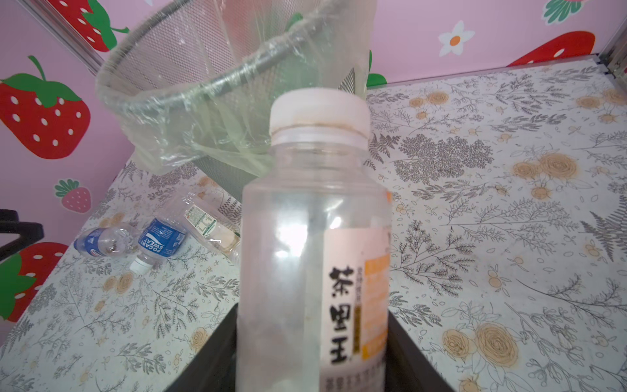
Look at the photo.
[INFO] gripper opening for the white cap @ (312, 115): 0.017 m.
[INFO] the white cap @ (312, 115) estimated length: 0.035 m.
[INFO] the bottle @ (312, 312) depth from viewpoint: 0.060 m.
